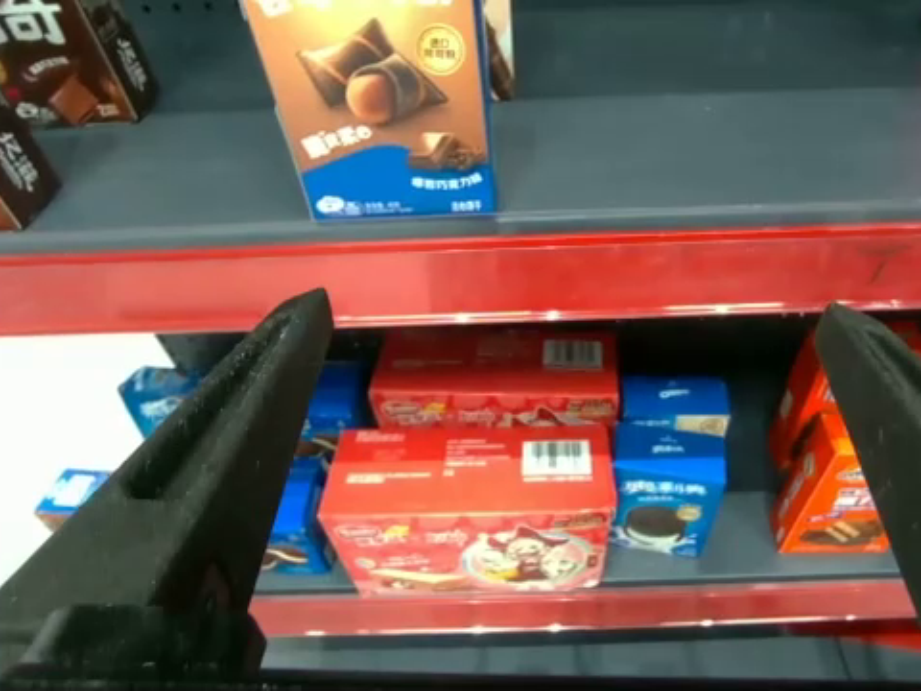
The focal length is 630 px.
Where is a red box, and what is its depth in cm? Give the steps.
Position in the image: (461, 509)
Opposite edges: (319, 513), (614, 508)
Size in the image = √((614 − 319)² + (513 − 508)²) = 295 px
Real size ≈ 25.6 cm
Distance = focal length × real size ÷ size in the image = 630 × 25.6 ÷ 295 = 54.7 cm
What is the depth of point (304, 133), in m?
0.284
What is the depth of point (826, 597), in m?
0.616
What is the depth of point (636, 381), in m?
0.624
